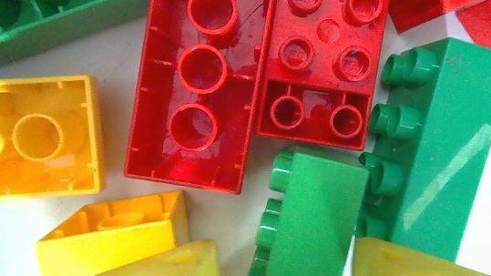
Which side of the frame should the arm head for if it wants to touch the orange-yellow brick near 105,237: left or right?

left

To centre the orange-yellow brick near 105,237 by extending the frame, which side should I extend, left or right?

left

